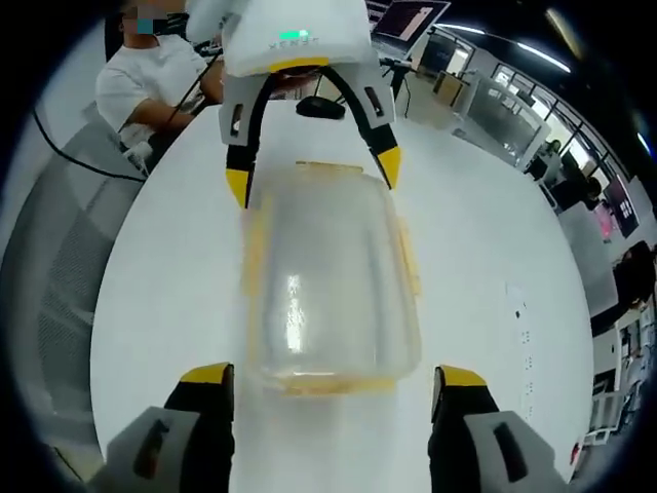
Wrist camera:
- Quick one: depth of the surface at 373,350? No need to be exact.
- approximately 18 cm
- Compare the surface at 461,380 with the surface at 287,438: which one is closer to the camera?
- the surface at 461,380
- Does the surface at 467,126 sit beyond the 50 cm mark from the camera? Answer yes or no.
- yes
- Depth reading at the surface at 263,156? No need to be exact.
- approximately 28 cm
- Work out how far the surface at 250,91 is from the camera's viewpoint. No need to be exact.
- approximately 11 cm
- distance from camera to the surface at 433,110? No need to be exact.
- approximately 231 cm
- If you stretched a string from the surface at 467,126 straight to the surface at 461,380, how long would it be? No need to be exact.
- approximately 122 cm
